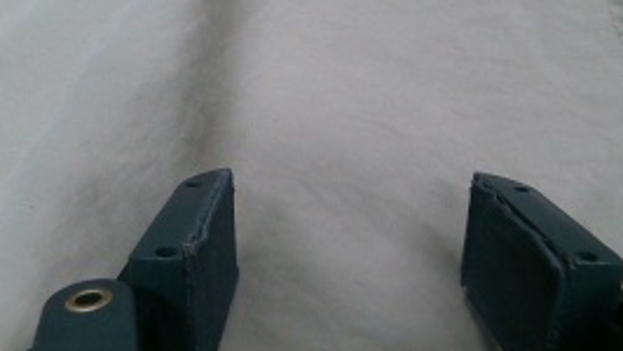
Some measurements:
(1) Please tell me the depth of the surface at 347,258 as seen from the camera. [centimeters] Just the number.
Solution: 12.4
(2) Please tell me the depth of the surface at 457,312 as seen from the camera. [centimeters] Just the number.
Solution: 11.4
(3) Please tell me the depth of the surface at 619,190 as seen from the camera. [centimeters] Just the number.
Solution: 14.3
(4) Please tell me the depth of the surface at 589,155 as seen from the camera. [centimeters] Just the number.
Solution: 15.2
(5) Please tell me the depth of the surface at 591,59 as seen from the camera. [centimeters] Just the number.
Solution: 17.1
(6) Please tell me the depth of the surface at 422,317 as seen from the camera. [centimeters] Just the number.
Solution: 11.3
